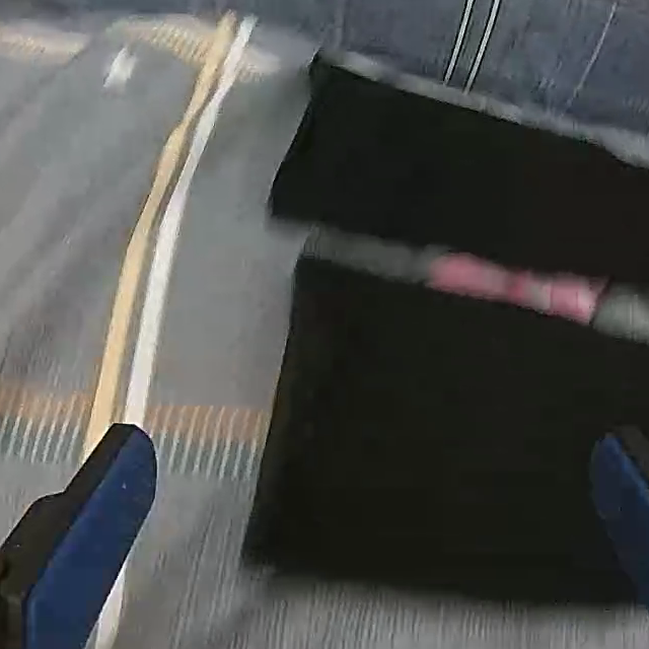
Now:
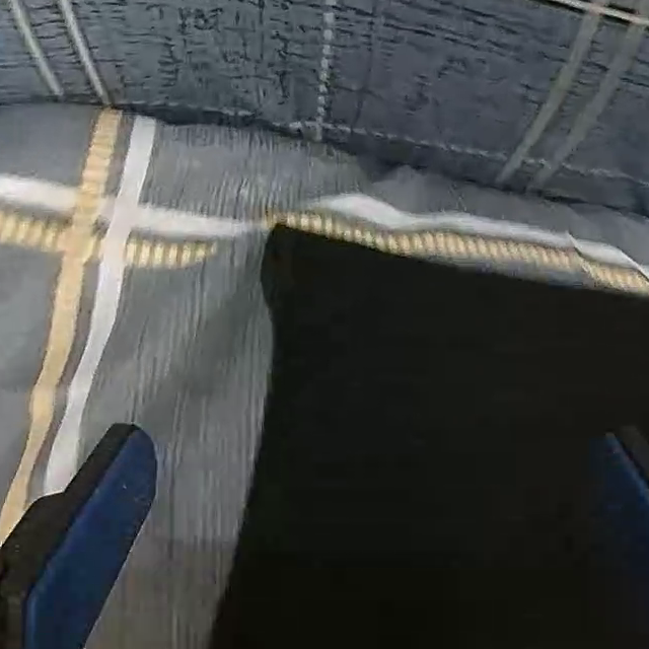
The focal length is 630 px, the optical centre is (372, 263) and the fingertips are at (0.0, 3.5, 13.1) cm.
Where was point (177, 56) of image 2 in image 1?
out of view
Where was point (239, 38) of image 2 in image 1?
out of view
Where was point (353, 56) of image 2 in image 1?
out of view
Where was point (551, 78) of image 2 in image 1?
[464, 5]
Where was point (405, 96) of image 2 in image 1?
[385, 13]
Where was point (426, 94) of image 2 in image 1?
[396, 13]
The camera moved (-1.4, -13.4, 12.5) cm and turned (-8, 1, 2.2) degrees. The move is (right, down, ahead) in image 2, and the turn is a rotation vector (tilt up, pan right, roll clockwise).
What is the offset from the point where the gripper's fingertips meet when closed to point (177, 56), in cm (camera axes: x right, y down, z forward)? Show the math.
Same point in image 1: out of view, so can't triangulate
Depth ≈ 15.9 cm
Right of the camera ≈ -5.3 cm
Down from the camera ≈ -5.6 cm
From the fingertips = (right, down, depth) - fingertips = (-5.3, -5.6, 15.9) - (0.0, 3.5, 13.1) = (-5.3, -9.1, 2.8) cm
Between the fingers? no
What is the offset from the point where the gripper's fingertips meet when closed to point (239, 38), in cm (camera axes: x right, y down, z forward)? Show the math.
Same point in image 1: out of view, so can't triangulate
Depth ≈ 15.6 cm
Right of the camera ≈ -3.5 cm
Down from the camera ≈ -6.0 cm
From the fingertips = (right, down, depth) - fingertips = (-3.5, -6.0, 15.6) - (0.0, 3.5, 13.1) = (-3.5, -9.5, 2.5) cm
Between the fingers? no
